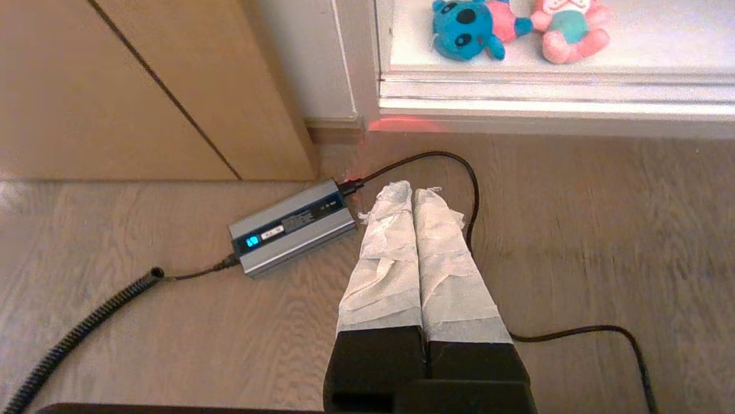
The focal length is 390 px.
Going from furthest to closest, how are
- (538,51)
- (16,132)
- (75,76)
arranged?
(538,51), (16,132), (75,76)

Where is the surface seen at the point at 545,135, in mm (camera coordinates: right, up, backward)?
(384, 155, -848)

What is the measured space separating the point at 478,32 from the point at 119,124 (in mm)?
673

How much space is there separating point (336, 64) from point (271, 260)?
1.221 ft

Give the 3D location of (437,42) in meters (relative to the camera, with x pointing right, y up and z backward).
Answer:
(0.145, 0.342, -0.820)

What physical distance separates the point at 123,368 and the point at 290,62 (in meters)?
0.642

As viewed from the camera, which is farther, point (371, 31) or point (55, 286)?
point (55, 286)

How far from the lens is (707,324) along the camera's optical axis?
67.7cm

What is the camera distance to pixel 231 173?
0.809m

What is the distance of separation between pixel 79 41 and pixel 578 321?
868 mm

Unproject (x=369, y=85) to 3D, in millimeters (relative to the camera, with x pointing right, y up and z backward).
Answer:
(2, 230, -745)

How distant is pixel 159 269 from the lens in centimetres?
75.4

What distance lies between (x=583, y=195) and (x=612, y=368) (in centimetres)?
32.7

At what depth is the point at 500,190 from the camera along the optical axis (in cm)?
80.4

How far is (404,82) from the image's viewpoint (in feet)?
2.752

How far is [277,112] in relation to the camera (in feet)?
1.998

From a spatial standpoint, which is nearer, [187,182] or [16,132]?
[16,132]

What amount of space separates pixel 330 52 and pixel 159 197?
49.9cm

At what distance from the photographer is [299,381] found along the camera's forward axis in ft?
2.270

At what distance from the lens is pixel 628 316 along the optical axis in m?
0.691

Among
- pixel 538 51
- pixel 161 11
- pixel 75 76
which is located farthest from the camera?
pixel 538 51

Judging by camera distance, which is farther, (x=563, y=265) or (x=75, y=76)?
(x=563, y=265)

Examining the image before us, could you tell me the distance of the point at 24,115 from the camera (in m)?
0.638
